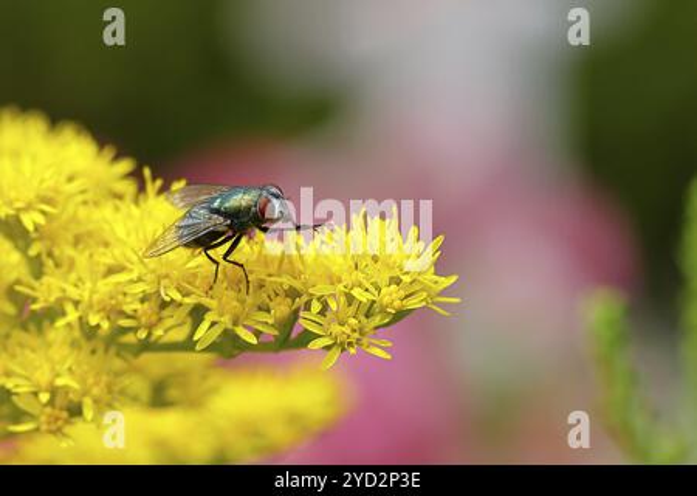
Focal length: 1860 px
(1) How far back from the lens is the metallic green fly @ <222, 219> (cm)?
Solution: It's about 12.9 cm away.
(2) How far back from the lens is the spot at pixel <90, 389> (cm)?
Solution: It's about 12.4 cm away.
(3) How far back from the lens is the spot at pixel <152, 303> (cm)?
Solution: It's about 11.9 cm away.
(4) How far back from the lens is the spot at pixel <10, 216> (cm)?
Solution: It's about 12.7 cm away.
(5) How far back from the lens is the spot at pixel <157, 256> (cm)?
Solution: It's about 12.2 cm away.
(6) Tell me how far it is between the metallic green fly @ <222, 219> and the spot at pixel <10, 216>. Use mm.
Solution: Close to 14 mm.
